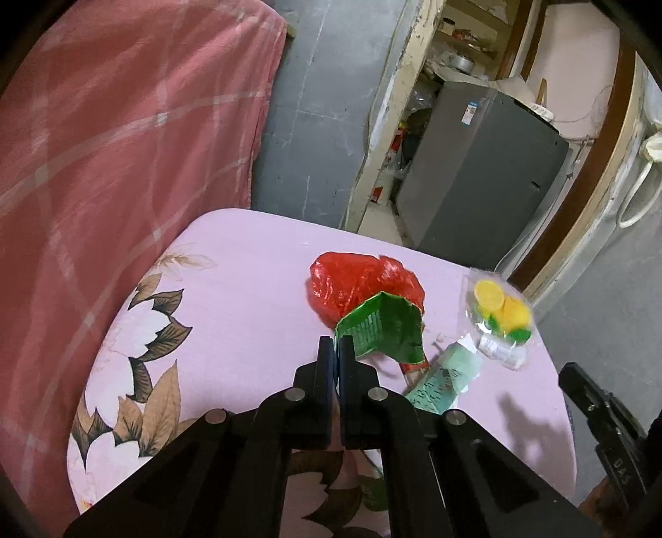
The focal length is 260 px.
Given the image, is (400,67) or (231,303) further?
(400,67)

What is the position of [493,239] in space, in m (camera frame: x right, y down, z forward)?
(0.741, -0.180, 0.989)

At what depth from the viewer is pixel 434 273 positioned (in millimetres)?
286

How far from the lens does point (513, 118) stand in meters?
0.609

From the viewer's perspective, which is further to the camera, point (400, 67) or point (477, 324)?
point (400, 67)

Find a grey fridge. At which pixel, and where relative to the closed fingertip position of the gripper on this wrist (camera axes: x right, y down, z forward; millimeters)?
(476,166), offset (544, -460, 647)

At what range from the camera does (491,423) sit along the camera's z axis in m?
0.160

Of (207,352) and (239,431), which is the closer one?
(239,431)

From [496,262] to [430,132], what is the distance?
72.0 centimetres

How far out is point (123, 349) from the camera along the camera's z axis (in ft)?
0.422

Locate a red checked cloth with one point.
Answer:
(124,145)

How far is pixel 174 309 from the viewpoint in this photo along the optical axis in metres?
0.166

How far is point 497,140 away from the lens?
68.8cm

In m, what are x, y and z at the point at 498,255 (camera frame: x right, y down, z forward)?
(0.807, -0.113, 1.041)

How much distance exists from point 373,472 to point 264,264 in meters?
0.191

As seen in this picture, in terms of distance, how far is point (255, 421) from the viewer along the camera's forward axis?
0.062 metres

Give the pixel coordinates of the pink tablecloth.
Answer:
(248,290)

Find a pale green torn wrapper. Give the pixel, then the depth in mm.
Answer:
(443,379), 148 mm

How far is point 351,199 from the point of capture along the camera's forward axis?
0.568 m

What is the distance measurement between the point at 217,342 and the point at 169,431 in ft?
0.242

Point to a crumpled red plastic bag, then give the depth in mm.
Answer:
(356, 282), 169 mm

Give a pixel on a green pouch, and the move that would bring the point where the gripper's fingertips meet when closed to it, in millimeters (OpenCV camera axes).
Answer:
[383, 331], offset (29, -5, 7)

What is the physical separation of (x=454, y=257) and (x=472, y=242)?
0.119 meters
